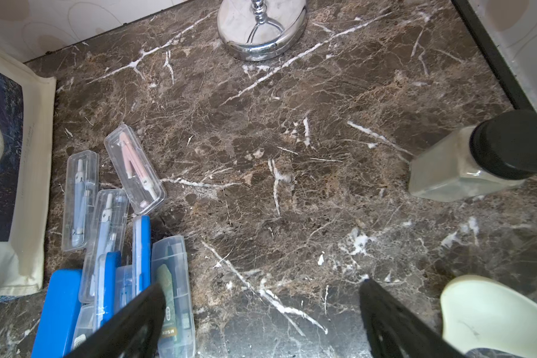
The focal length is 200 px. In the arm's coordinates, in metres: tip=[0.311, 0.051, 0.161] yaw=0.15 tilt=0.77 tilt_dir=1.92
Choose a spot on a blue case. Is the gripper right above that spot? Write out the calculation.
Blue case: pixel (62, 306)
Where the gripper would land: (285, 261)
Error right in the picture ~ -0.289 m
Error up in the picture ~ -0.056 m
Picture right, in the arm's axes = (cos(yaw), sin(yaw)) = (cos(0.15), sin(0.15)) = (0.989, 0.149)
Picture up, in the arm's axes = (-sin(yaw), cos(yaw)) = (-0.149, 0.989)
Move = error right * picture right + error up * picture up = -0.289 * (0.989, 0.149) + (-0.056) * (-0.149, 0.989) = (-0.277, -0.098) m
Target = tip + move = (0.311, 0.051) + (-0.277, -0.098) = (0.034, -0.047) m
Distance to move = sqrt((-0.277)**2 + (-0.098)**2) = 0.294 m
Lined up (within 0.02 m)? 0.294 >= 0.02, so no
